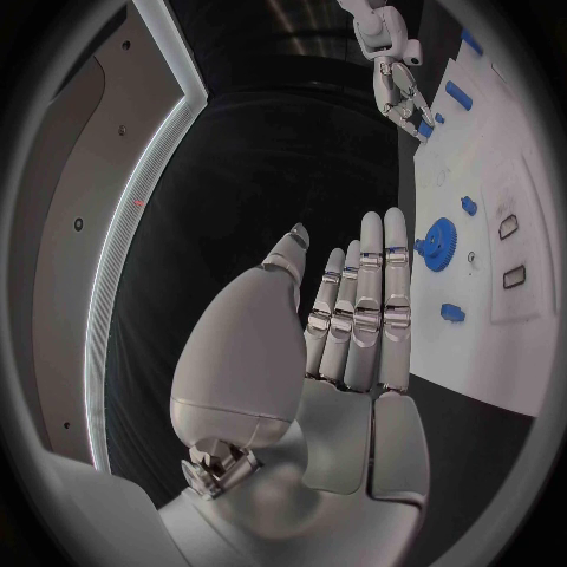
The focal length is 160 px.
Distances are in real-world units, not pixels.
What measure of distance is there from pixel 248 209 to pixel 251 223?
0.070 m

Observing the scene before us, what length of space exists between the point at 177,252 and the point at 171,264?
0.062 metres

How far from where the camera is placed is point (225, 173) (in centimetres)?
81.8

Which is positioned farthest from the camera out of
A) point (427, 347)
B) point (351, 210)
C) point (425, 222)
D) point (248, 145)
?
point (248, 145)

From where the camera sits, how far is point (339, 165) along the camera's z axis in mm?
711

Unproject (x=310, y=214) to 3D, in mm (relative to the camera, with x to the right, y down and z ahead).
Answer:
(105, -249, 681)

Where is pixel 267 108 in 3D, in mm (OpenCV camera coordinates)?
(-139, -1048, 908)

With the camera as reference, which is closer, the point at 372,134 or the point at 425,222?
the point at 425,222

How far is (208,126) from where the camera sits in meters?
0.984

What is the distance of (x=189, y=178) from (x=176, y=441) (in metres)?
1.244

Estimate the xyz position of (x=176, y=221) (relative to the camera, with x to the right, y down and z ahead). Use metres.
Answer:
(-0.665, -0.307, 0.811)

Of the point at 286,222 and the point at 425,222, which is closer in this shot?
the point at 425,222

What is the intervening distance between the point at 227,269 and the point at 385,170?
35.09 inches

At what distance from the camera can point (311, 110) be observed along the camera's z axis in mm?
836

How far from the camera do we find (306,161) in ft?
2.448

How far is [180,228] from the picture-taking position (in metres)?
0.793

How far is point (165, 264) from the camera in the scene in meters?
0.760

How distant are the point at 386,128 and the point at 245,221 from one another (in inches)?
39.47

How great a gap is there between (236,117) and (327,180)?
0.881 metres

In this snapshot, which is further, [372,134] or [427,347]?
[372,134]

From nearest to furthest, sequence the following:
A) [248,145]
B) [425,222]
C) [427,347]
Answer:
[427,347] < [425,222] < [248,145]

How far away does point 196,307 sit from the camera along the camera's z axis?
671mm

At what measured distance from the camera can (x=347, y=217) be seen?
0.651 m
